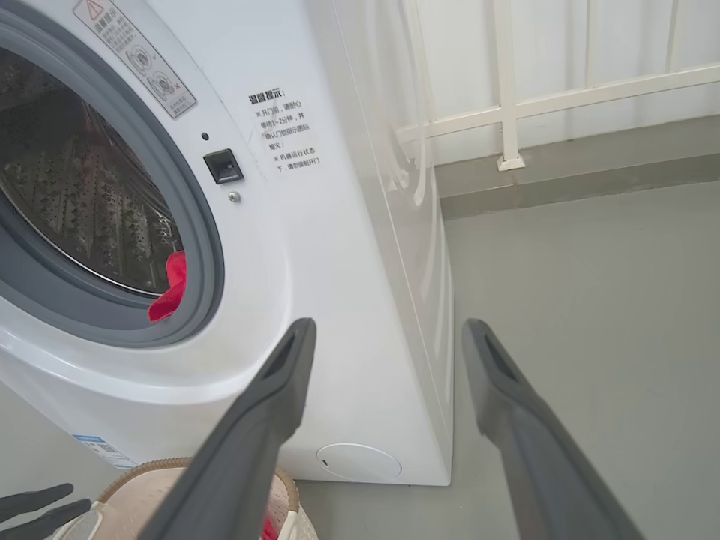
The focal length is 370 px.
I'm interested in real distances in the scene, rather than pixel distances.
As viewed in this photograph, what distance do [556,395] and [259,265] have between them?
1.516ft

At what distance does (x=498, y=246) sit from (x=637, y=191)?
1.234 feet

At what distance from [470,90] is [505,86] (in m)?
0.085

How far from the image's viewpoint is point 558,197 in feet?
2.910

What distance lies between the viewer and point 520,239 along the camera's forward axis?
2.767ft

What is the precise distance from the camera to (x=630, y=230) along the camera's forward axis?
2.467 feet

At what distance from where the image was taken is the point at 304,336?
3.61 inches

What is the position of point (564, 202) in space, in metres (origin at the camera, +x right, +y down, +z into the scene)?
(0.513, -0.170, 0.896)

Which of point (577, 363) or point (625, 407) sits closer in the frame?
point (625, 407)

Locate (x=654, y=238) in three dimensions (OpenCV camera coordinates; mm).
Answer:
(601, -64, 712)

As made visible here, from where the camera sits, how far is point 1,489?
68.3 cm

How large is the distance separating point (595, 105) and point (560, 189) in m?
0.259

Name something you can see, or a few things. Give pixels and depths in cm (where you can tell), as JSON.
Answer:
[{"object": "white railing", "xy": [610, 91], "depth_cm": 81.4}, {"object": "grey rubber ring", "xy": [202, 273]}]

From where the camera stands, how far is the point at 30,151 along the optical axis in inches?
18.72

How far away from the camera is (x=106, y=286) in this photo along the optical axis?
461 mm

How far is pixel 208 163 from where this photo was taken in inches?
10.00

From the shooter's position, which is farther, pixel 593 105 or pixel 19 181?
pixel 593 105
